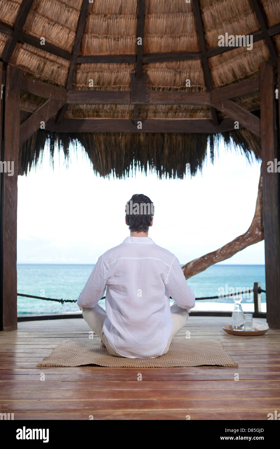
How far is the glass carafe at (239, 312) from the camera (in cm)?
303.7
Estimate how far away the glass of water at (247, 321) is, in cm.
304.3
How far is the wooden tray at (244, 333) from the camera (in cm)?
299.4
